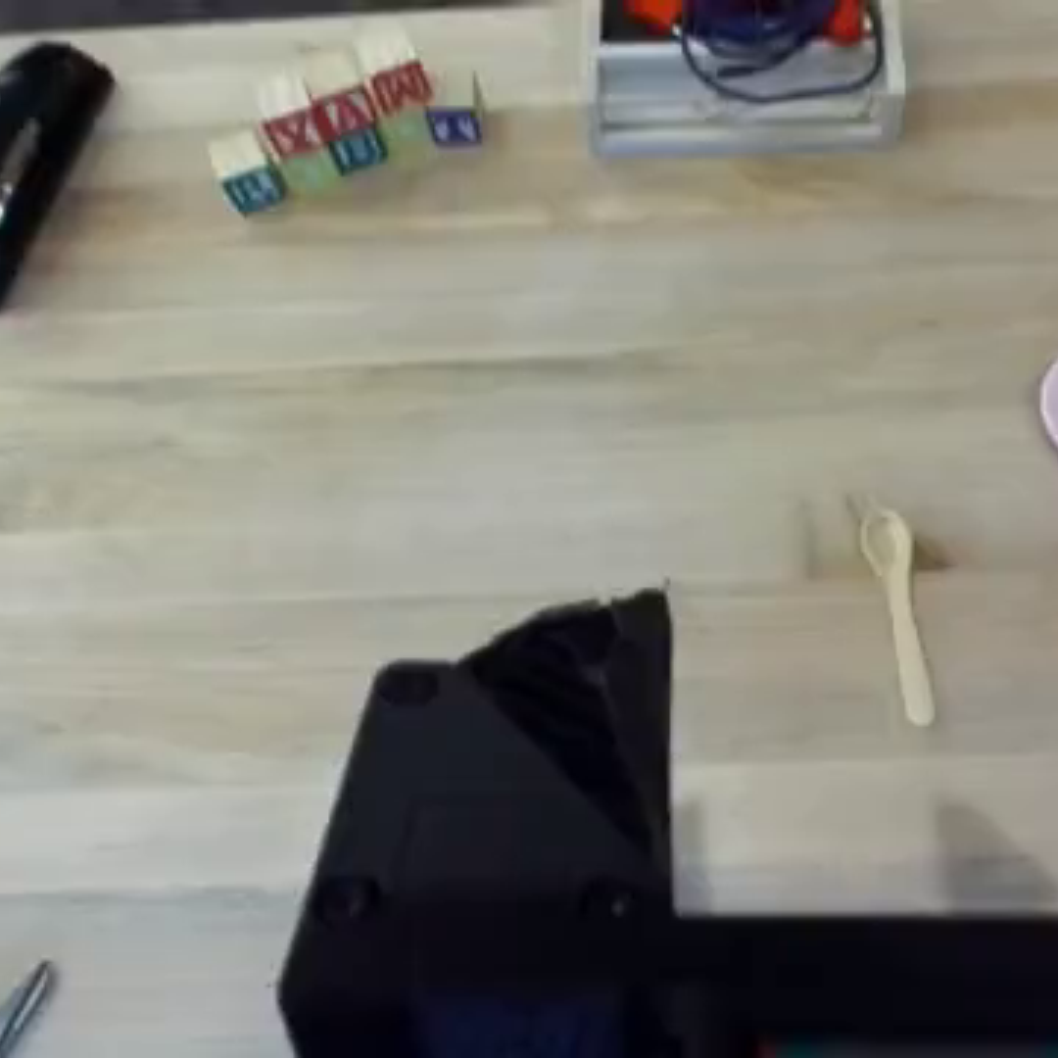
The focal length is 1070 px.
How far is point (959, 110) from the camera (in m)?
0.64
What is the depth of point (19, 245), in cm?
62.6
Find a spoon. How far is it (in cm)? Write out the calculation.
Location: (889, 542)
Edge pixels: (880, 507), (914, 725)
Size in the image = √((914 - 880)² + (725 - 507)²) = 221 px
Physical size ≈ 11.1 cm
Depth = focal length × physical size / size in the image = 1070 × 11.1 / 221 = 53.7 cm
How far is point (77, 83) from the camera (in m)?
0.66
